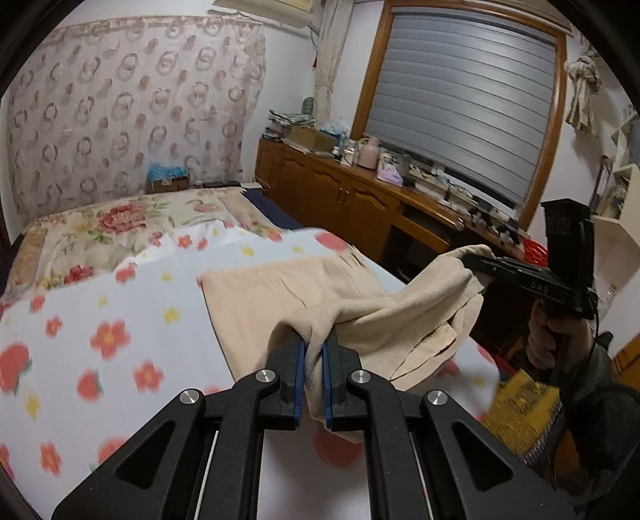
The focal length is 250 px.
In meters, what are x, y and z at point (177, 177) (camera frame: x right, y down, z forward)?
(-0.969, -0.657, 1.483)

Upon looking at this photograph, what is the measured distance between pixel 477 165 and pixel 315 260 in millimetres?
1423

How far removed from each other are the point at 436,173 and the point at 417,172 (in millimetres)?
148

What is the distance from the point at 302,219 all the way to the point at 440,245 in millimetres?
1007

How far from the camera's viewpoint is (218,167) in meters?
1.785

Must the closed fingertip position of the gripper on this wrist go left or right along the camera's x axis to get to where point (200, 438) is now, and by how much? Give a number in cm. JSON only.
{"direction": "left", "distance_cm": 3.3}

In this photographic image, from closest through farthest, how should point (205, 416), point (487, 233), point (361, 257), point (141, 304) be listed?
1. point (205, 416)
2. point (141, 304)
3. point (361, 257)
4. point (487, 233)

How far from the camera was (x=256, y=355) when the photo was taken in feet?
0.781

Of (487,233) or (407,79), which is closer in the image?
(487,233)

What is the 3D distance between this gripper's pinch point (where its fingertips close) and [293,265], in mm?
260

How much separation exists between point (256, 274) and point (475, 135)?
1.578m

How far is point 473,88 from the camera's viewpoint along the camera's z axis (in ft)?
3.226

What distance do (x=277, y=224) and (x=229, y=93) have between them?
1297 mm

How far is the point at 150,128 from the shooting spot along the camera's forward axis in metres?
1.254

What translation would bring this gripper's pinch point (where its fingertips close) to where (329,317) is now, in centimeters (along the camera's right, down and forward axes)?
(0.7, -1.4, -2.3)

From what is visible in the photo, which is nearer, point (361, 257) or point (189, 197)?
point (361, 257)

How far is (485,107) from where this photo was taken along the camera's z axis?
99.0 cm

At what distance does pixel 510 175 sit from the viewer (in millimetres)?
1039

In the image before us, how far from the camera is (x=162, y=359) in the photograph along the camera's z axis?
0.200 metres

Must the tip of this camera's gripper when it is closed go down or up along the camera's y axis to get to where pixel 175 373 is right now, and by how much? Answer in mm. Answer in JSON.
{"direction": "down", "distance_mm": 64}

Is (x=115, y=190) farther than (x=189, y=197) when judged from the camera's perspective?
Yes

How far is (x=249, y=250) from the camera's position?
39.1 cm

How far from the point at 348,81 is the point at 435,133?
836mm

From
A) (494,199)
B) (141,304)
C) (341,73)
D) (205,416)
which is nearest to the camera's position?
(205,416)

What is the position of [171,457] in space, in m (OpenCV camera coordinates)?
(-0.035, 0.047, 0.040)

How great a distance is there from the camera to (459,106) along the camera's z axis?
1118 millimetres

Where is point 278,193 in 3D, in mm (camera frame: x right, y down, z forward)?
(-278, -607, 1906)
